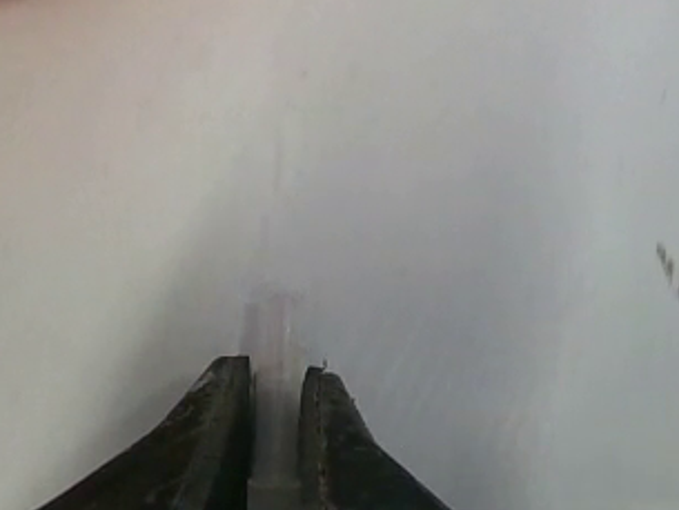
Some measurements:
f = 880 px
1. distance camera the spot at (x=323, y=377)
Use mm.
138 mm
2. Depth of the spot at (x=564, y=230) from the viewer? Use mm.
176 mm
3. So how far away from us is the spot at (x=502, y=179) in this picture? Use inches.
7.0 in
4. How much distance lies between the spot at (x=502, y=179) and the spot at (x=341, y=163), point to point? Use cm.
3.3 cm
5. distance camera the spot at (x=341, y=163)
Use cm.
17.1 cm
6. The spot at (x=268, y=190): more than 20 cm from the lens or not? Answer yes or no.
no
